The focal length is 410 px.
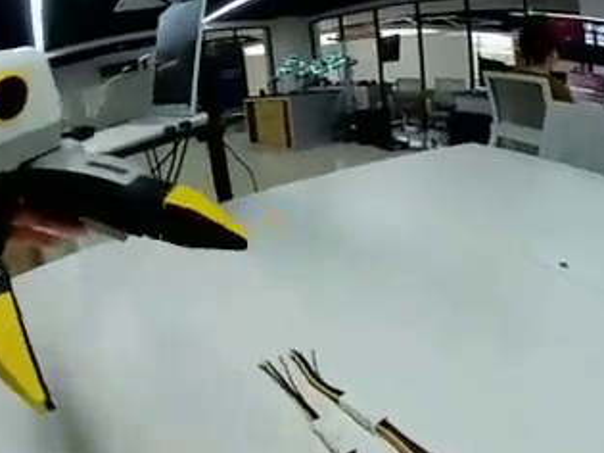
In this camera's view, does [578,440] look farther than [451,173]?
No

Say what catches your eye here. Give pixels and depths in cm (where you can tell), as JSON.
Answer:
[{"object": "bench", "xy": [593, 327], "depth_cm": 28.0}, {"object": "joined cables", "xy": [342, 444]}]

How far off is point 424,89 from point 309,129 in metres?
1.593

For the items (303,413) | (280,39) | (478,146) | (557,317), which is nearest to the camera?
(303,413)

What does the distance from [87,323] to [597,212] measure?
74.3 cm

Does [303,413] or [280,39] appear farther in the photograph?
[280,39]

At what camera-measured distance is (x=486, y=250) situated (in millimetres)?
432

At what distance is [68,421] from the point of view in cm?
22.9

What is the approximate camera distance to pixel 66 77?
16.084 feet

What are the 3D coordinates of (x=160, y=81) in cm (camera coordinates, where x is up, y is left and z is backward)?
(31.5, 28.8, -77.4)

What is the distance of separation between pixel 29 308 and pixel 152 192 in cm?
33.0

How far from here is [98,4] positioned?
427.0 cm

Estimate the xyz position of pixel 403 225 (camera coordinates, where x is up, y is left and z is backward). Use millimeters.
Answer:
(4, -134, -519)

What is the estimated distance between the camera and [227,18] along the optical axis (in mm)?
5829

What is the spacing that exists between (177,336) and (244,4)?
254.62 inches

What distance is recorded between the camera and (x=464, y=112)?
394.8 centimetres

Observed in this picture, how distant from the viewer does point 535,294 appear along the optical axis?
337mm

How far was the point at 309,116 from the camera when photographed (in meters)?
4.952
